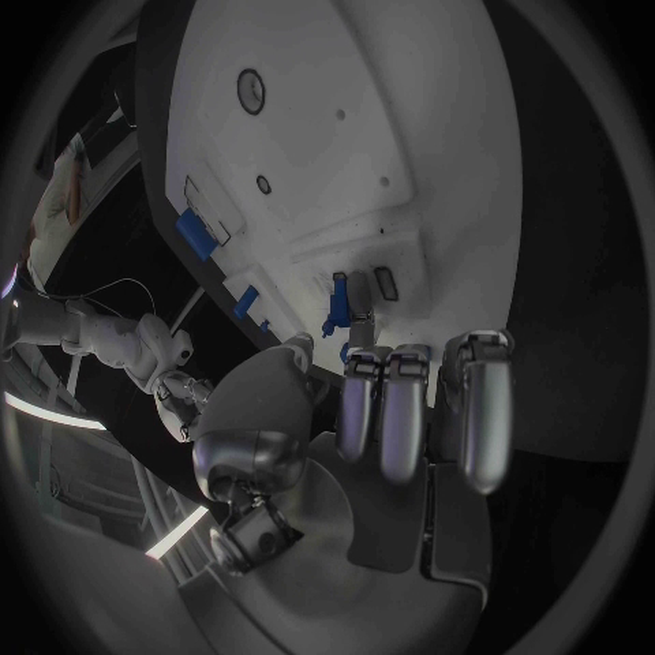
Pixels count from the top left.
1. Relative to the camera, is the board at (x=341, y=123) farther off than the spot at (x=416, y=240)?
No.
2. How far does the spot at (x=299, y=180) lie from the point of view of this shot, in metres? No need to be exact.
0.09 m.
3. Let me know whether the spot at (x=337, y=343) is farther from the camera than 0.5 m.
No.
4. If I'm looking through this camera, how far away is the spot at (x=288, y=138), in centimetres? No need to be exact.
7 cm.
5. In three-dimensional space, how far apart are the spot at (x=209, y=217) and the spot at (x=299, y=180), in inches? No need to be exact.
5 in.
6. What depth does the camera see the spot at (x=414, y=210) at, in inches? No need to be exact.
3 in.
